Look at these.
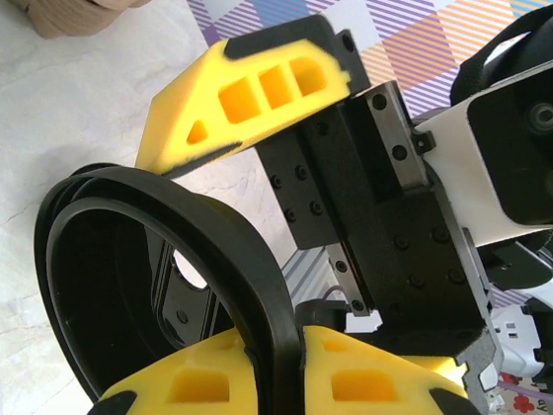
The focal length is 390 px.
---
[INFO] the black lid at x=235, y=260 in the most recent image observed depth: 73 millimetres
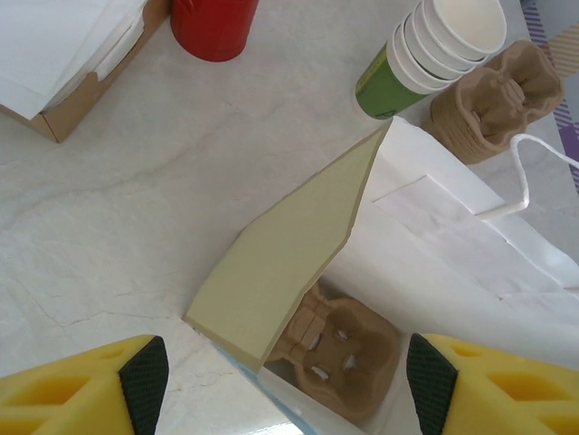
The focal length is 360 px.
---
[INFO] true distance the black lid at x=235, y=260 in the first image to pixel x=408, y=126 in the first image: 95 millimetres
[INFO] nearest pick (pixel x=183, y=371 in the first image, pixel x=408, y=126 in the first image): pixel x=183, y=371 in the first image
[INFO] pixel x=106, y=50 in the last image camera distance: 326 millimetres
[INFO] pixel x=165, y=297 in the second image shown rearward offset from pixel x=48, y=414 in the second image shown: 291 millimetres
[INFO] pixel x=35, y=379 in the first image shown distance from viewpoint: 315 millimetres
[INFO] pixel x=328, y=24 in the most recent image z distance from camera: 494 millimetres
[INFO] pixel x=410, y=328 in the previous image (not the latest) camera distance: 155 millimetres
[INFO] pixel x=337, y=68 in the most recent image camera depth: 482 millimetres
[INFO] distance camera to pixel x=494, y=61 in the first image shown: 175 millimetres
